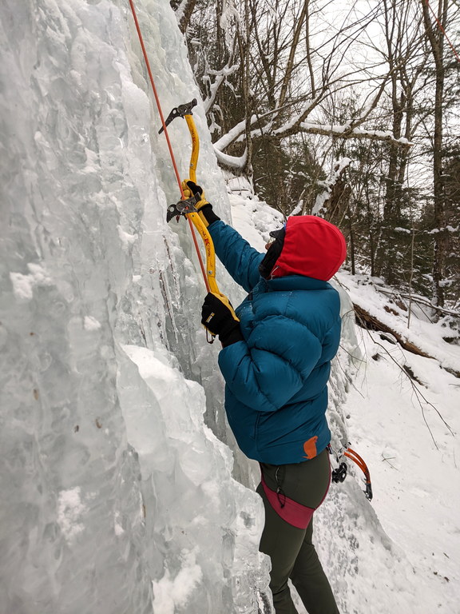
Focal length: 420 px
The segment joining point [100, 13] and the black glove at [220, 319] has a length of 0.9 meters.
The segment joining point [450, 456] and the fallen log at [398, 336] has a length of 1.3 meters.
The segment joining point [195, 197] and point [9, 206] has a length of 0.9 meters.
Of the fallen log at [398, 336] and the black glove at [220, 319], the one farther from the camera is the fallen log.
